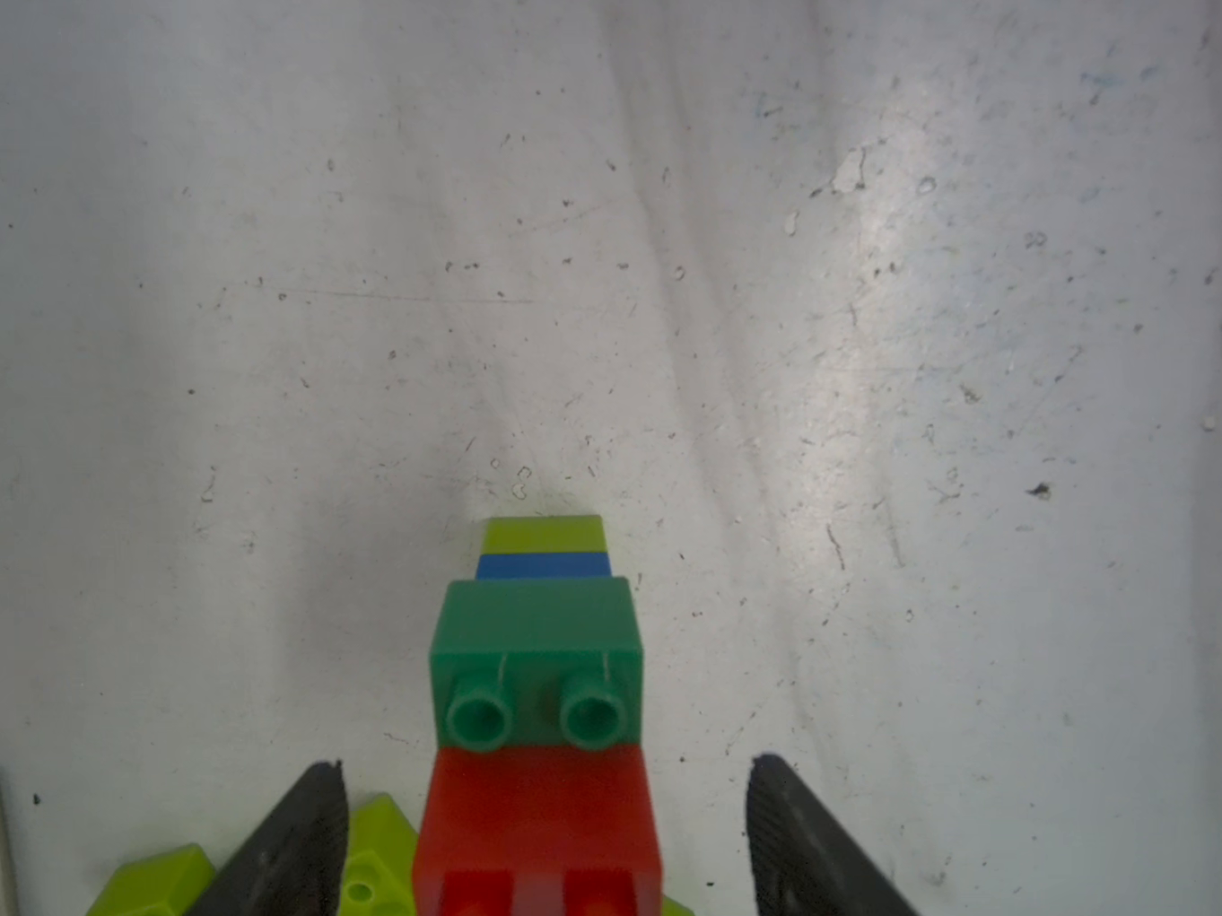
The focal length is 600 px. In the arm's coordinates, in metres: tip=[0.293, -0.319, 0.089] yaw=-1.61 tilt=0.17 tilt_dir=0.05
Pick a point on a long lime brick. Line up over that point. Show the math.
Long lime brick: pixel (511, 533)
Where the gripper would land: (533, 782)
Error right in the picture ≈ -0.006 m
Error up in the picture ≈ 0.010 m
Picture right, in the arm's axes = (cos(yaw), sin(yaw)) = (cos(-1.61), sin(-1.61)) = (-0.039, -0.999)
Picture up, in the arm's axes = (-sin(yaw), cos(yaw)) = (0.999, -0.039)
Move = error right × picture right + error up × picture up = -0.006 × (-0.039, -0.999) + 0.010 × (0.999, -0.039) = (0.010, 0.006) m
New position = tip + move = (0.293, -0.319) + (0.010, 0.006) = (0.303, -0.313) m
Distance to move = √(0.010² + 0.006²) = 0.012 m
Lined up already (within 0.02 m)? 0.012 < 0.02, so yes
